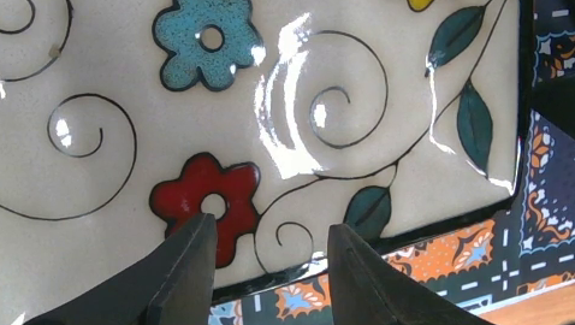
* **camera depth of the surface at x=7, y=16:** 14.5cm
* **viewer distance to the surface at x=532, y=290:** 25.4cm
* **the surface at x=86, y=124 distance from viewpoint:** 16.0cm
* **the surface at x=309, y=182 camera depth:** 18.9cm
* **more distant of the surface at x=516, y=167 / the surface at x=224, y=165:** the surface at x=516, y=167
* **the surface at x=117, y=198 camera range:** 16.9cm
